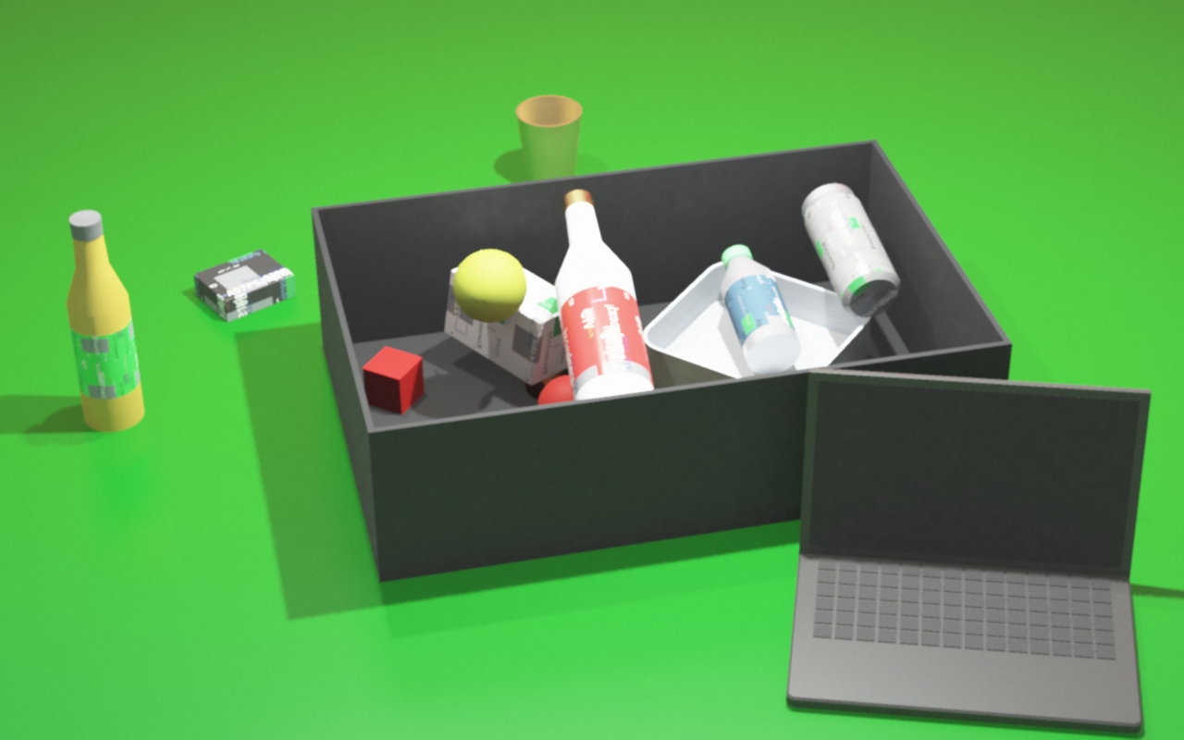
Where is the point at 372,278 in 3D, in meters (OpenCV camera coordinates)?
(-0.228, -0.094, 2.501)

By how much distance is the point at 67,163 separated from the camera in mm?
2871

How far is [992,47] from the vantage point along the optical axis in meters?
3.096

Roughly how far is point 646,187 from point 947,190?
45.7cm

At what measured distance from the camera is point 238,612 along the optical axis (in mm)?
2185

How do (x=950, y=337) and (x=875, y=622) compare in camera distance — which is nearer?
(x=875, y=622)

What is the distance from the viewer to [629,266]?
256.4 cm

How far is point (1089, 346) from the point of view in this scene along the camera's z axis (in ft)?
8.295

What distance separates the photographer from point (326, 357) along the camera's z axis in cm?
250.3

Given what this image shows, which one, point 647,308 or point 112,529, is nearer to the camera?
point 112,529

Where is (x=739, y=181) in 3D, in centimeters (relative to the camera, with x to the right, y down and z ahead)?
(15.5, -19.8, 253.6)

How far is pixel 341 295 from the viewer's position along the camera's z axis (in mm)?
2504

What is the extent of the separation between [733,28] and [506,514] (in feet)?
3.726

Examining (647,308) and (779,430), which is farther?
(647,308)

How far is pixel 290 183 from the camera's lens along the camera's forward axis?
282.6cm

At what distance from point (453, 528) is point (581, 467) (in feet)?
0.425

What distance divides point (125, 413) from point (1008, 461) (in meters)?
0.877
